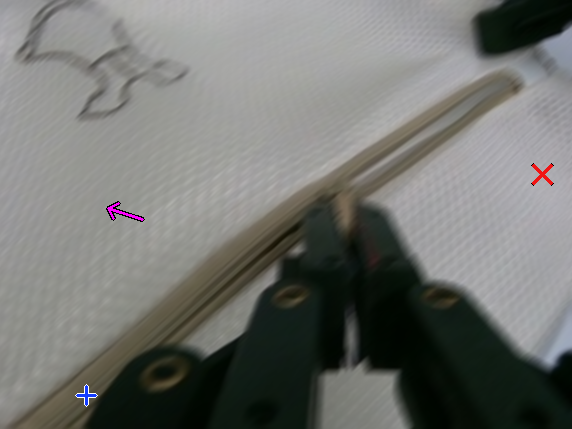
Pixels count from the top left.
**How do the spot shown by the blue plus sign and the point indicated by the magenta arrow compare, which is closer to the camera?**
spot shown by the blue plus sign

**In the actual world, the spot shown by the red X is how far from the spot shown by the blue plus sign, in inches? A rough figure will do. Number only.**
8

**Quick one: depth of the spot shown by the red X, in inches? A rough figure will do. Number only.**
7

